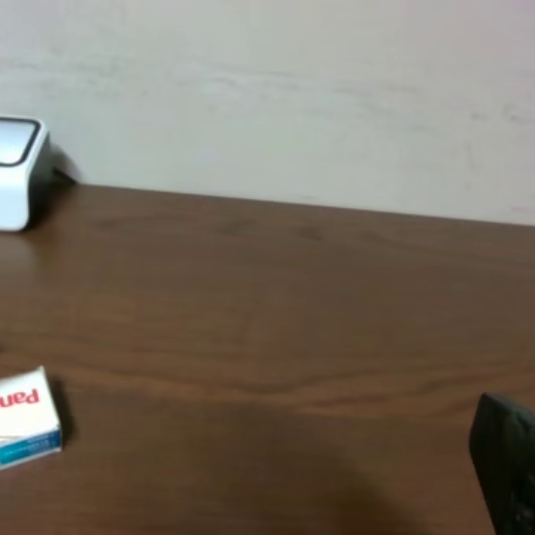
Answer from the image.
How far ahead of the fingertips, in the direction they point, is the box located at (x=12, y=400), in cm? Approx. 14.0 cm
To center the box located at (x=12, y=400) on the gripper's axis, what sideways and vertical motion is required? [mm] 118 mm to the left, 109 mm down
